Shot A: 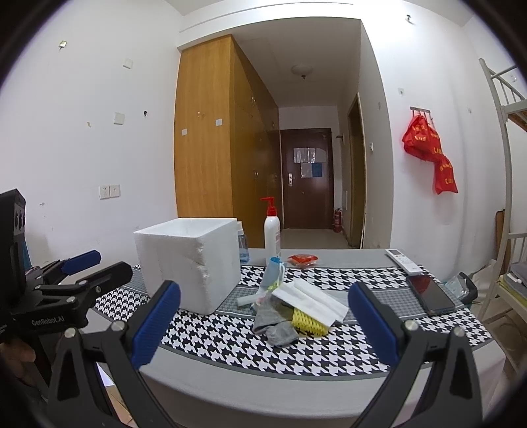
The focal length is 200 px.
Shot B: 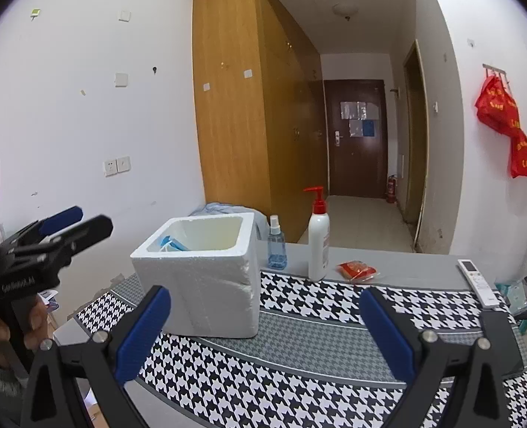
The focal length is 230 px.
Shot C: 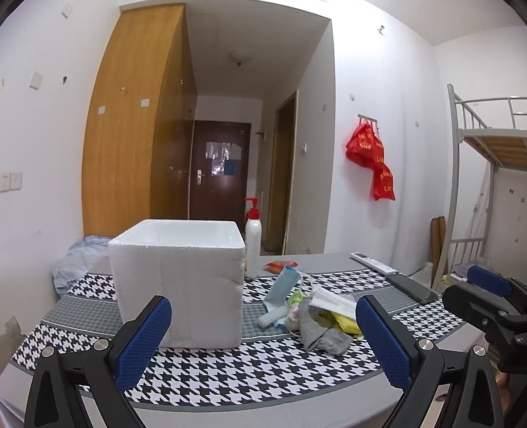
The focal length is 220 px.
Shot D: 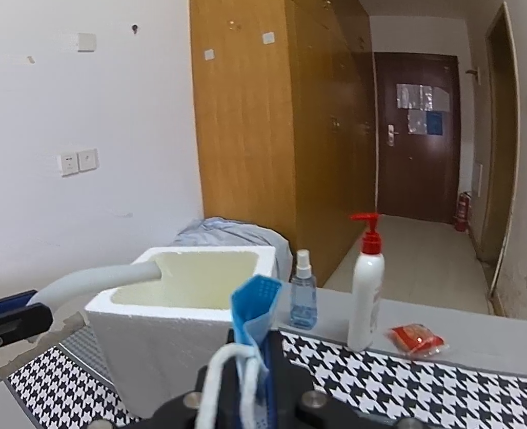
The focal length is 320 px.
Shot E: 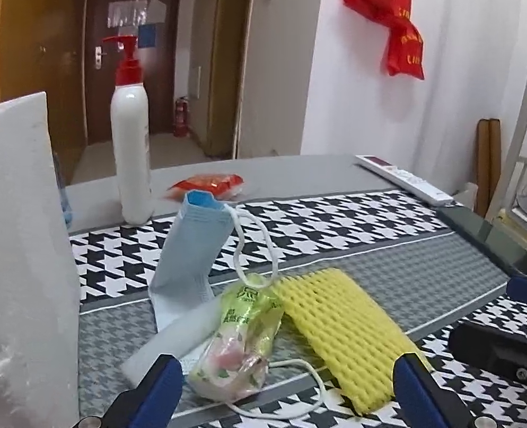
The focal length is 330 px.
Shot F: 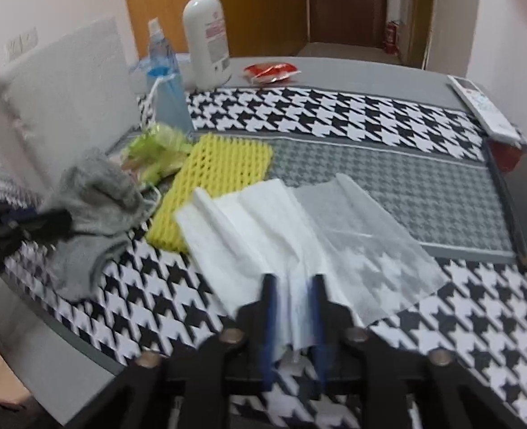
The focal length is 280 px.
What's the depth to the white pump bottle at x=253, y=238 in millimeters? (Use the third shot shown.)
Roughly 530 mm.
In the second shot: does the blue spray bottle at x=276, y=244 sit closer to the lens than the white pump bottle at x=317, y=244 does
No.
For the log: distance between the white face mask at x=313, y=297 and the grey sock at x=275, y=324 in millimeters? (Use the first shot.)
Roughly 87 mm.
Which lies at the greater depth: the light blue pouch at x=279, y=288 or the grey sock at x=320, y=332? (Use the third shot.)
The light blue pouch.
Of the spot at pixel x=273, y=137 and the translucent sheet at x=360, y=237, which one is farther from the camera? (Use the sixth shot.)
The spot at pixel x=273, y=137.
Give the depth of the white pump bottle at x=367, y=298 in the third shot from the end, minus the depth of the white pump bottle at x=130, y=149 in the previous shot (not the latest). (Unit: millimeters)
96 mm.
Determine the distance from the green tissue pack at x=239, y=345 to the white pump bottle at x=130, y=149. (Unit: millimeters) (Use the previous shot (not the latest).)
Roughly 226 mm.
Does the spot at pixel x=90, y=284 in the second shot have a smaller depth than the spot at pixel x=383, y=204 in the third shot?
Yes.
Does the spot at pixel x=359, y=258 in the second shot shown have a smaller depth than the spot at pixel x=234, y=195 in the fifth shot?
No.
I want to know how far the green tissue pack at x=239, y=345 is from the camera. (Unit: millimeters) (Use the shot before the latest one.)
Roughly 158 mm.
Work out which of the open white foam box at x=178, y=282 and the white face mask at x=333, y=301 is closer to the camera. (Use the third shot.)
The open white foam box.
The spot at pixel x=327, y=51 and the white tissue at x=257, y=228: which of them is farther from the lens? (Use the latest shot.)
The spot at pixel x=327, y=51.
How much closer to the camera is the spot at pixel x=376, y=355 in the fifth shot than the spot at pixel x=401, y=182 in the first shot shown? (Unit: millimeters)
1020 mm.
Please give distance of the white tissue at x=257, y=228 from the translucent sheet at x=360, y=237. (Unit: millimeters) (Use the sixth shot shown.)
Roughly 69 mm.
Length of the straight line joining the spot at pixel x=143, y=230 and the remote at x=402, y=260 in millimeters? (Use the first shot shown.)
Roughly 684 mm.
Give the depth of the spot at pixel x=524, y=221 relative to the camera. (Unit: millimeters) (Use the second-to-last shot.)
Roughly 1130 mm.
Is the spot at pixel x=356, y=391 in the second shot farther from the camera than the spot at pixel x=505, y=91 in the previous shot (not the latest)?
No.
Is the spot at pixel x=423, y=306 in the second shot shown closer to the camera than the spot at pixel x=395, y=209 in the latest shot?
No.
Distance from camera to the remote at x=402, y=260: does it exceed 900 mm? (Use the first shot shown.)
No.
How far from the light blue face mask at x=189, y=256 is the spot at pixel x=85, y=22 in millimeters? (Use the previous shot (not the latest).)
Roughly 3812 mm.
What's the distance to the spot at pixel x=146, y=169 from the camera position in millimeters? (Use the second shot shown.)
Roughly 1288 mm.
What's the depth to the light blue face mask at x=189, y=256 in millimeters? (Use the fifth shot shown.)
Roughly 219 mm.
